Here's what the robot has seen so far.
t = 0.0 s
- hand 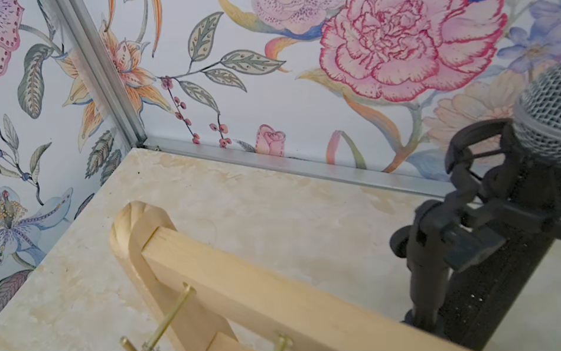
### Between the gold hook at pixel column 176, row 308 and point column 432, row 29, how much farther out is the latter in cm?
28.1 cm

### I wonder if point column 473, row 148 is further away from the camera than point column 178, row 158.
Nope

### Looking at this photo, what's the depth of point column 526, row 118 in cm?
25.3 cm

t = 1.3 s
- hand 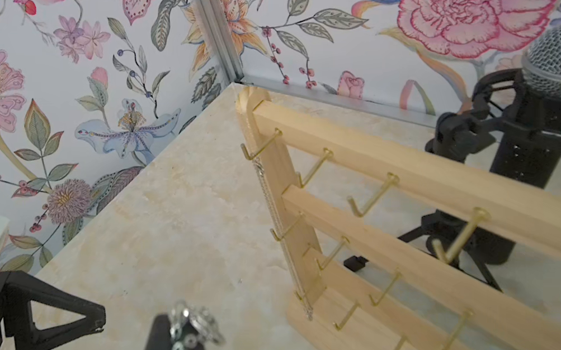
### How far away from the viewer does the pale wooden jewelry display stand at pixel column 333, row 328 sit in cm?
44.7 cm

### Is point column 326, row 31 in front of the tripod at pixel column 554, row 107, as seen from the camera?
Nope

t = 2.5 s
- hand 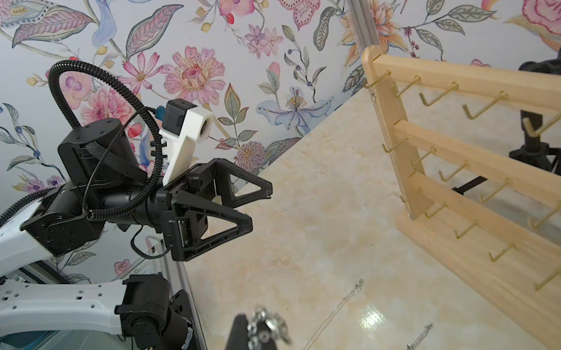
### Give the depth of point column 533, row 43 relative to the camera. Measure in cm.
55.6 cm

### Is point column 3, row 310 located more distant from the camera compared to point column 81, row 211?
Yep

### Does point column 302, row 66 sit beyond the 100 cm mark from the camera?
Nope

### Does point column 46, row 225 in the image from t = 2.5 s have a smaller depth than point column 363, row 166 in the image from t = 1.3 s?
Nope

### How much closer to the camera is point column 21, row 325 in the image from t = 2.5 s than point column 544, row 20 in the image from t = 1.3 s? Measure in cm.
10.5 cm

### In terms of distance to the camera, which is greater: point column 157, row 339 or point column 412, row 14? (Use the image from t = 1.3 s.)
Point column 412, row 14

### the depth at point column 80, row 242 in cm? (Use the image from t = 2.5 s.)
31.0 cm

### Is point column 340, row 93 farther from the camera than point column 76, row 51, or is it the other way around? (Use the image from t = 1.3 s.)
Point column 340, row 93

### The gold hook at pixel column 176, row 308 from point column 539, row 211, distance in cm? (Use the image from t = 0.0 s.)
19.3 cm

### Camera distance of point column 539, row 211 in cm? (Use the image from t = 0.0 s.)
24.4 cm

